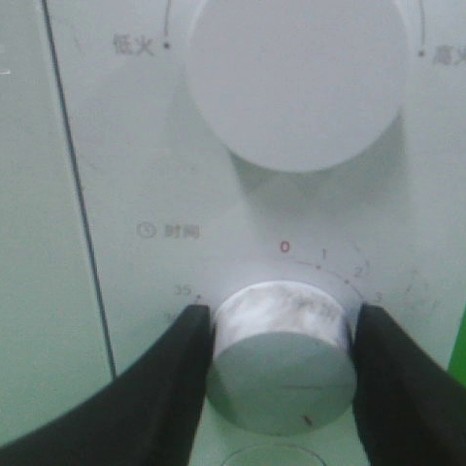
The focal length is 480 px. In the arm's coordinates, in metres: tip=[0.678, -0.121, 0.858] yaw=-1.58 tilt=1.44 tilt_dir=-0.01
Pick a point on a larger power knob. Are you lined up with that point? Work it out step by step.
Larger power knob: at (296, 72)
Where the gripper would land if it went straight down: (282, 341)
Error right in the image ≈ -0.002 m
Error up in the image ≈ -0.010 m, after correcting for the viewing angle (in raw pixels, the point is above the landing spot)
Image right, in the arm's axes = (cos(yaw), sin(yaw)) = (cos(-1.58), sin(-1.58)) = (-0.009, -1.000)
Image up, in the arm's axes = (-sin(yaw), cos(yaw)) = (1.000, -0.009)
Move = error right × image right + error up × image up = -0.002 × (-0.009, -1.000) + (-0.010) × (1.000, -0.009) = (-0.010, 0.002) m
Target = tip + move = (0.678, -0.121) + (-0.010, 0.002) = (0.668, -0.119) m
Distance to move = √((-0.010)² + 0.002²) = 0.010 m
Lined up (within 0.02 m)? 0.010 < 0.02, so yes
